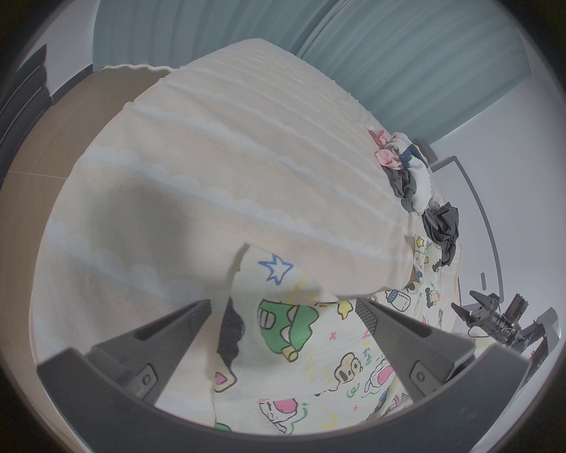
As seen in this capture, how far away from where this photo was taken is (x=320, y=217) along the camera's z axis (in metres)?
0.171

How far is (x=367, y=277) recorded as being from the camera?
0.581 ft

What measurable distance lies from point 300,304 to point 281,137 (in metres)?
0.197

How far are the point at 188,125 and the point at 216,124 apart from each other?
0.031 meters

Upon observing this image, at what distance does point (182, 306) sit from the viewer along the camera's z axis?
80 millimetres

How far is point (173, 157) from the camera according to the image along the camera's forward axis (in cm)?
11.0

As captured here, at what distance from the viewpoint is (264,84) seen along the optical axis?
0.238 metres

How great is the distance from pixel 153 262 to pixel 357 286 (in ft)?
0.639

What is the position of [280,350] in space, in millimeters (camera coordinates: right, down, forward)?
(-2, 82, 85)

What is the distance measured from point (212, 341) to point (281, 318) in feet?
0.160

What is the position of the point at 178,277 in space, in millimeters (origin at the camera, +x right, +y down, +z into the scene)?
(-68, 33, 85)

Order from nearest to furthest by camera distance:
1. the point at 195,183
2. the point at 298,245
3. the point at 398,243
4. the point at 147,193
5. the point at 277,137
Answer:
the point at 147,193 → the point at 195,183 → the point at 298,245 → the point at 277,137 → the point at 398,243

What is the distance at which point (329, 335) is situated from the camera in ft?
0.364

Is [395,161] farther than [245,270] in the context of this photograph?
Yes

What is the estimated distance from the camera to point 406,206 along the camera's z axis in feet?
1.228

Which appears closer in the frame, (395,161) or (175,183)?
(175,183)

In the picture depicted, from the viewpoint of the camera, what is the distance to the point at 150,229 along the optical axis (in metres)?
0.085

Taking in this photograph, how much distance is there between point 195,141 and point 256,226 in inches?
4.10

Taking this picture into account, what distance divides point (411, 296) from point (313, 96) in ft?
1.598

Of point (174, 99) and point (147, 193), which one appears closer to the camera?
point (147, 193)

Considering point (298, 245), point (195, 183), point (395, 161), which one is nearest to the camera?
point (195, 183)

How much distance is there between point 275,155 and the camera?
17.0cm

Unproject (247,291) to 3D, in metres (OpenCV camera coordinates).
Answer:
(-0.023, 0.041, 0.092)
